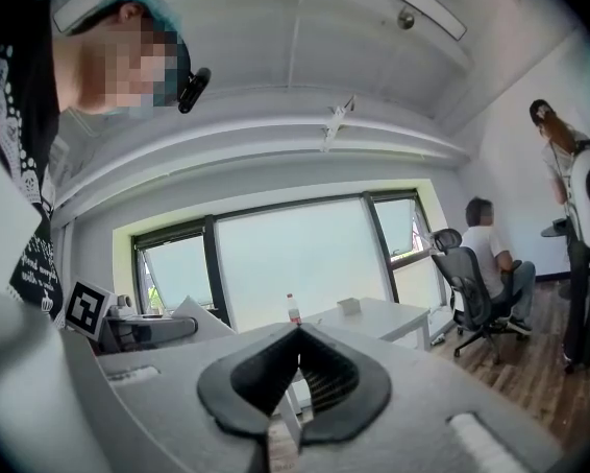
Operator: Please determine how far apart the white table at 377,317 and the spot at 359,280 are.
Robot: Roughly 0.86 metres
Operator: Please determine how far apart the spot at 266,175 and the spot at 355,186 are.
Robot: Roughly 0.87 metres
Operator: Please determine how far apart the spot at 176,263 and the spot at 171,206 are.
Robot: Roughly 0.60 metres
